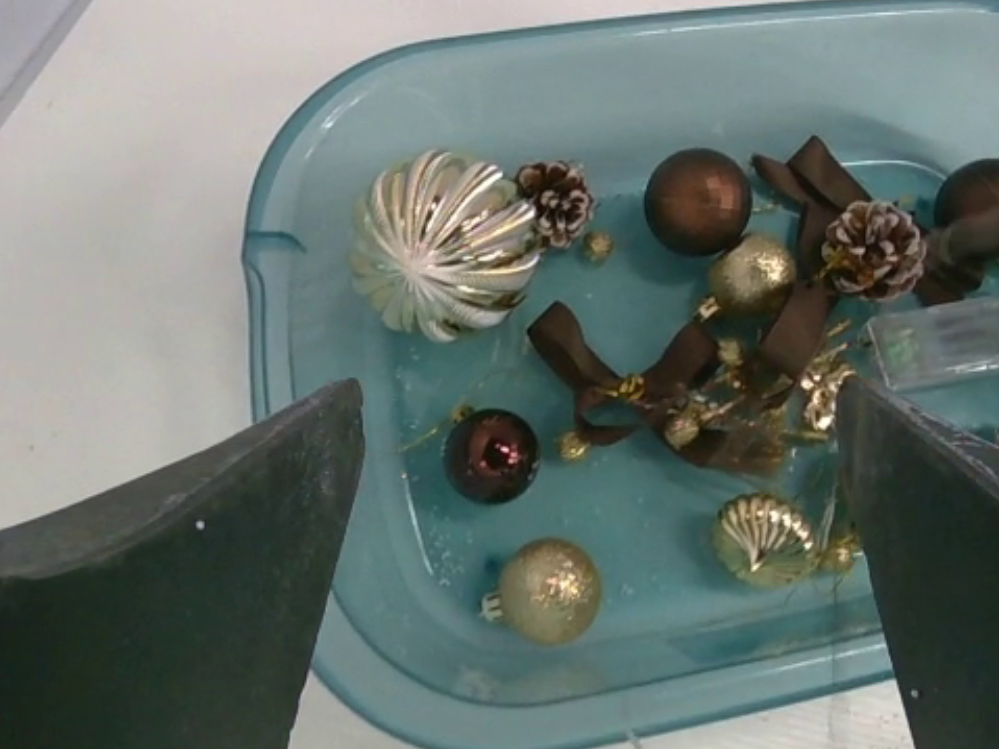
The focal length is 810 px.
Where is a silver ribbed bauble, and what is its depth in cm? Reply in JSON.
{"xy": [441, 243], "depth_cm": 29.7}
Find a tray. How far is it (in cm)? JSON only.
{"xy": [559, 105], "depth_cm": 35.0}
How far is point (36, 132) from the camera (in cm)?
38.0
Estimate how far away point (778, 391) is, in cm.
33.5
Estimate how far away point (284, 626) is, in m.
0.111
